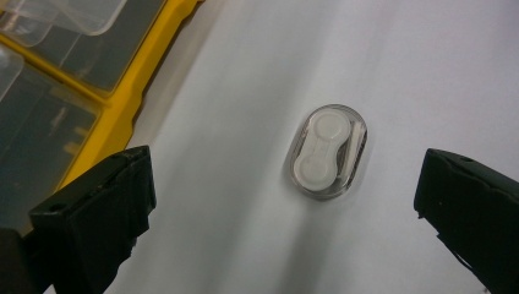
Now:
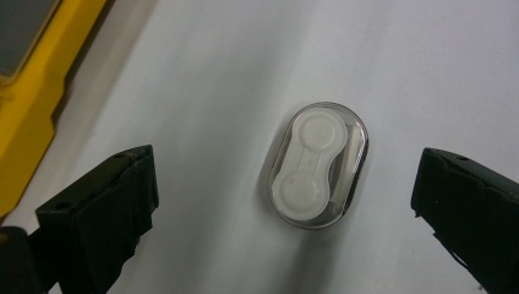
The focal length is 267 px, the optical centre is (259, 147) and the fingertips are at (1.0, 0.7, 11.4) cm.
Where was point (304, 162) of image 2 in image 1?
[318, 148]
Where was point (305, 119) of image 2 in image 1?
[319, 117]
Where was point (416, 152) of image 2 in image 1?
[408, 144]
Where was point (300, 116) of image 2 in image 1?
[315, 115]
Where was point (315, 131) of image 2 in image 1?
[326, 126]
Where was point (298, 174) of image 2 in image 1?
[313, 156]
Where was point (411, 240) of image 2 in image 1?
[405, 212]
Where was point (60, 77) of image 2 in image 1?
[140, 91]
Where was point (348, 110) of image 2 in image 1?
[352, 111]
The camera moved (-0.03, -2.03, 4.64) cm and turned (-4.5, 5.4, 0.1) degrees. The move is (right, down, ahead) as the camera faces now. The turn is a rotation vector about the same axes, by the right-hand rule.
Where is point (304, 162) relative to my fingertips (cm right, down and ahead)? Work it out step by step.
Match in image 1: (318, 148)
Lens distortion: small
Corrected for the turn = (318, 148) rotated by (4.5, -5.4, -0.1) degrees = (292, 127)
Disparity in y = 127 - 162 = -35 px
Pixels from centre = 127 - 147 = -20 px
Depth = (focal length * move down - pixels from centre * move ahead) / disparity = (267 * (-2.03) - (-20) * 4.64) / (-35) = (-542.01 - (-92.8)) / (-35) = -449.21 / (-35) = 12.8 cm
Right of the camera = (x - centre x) * depth / focal length = (304 - 259) * 12.8 / 267 = 2.2 cm
Down from the camera = (y - centre y) * depth / focal length = (162 - 147) * 12.8 / 267 = 0.7 cm
Offset = (right, down, depth) - fingertips = (2.2, 0.7, 12.8) - (1.0, 0.7, 11.4) = (1.2, 0.0, 1.4) cm
Between the fingers? maybe
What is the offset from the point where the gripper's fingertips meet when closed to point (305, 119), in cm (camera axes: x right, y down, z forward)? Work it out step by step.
Match in image 1: (319, 117)
Lens distortion: small
Corrected for the turn = (319, 117) rotated by (4.5, -5.4, -0.1) degrees = (294, 96)
Disparity in y = 96 - 119 = -23 px
Pixels from centre = 96 - 147 = -51 px
Depth = (focal length * move down - pixels from centre * move ahead) / disparity = (267 * (-2.03) - (-51) * 4.64) / (-23) = (-542.01 - (-236.64)) / (-23) = -305.37 / (-23) = 13.3 cm
Right of the camera = (x - centre x) * depth / focal length = (305 - 259) * 13.3 / 267 = 2.3 cm
Down from the camera = (y - centre y) * depth / focal length = (119 - 147) * 13.3 / 267 = -1.4 cm
Offset = (right, down, depth) - fingertips = (2.3, -1.4, 13.3) - (1.0, 0.7, 11.4) = (1.3, -2.1, 1.9) cm
Between the fingers? no
